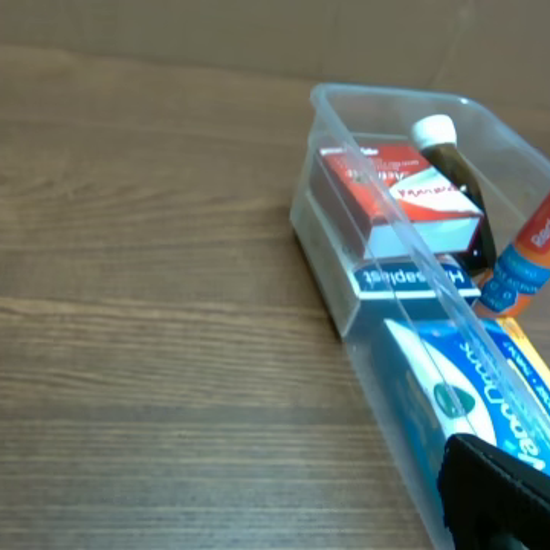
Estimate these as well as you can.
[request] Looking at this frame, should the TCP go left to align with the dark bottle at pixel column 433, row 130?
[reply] no
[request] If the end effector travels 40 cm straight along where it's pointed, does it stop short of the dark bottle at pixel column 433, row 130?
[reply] no
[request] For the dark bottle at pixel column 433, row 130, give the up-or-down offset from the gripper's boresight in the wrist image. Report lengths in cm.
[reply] up by 1.3 cm
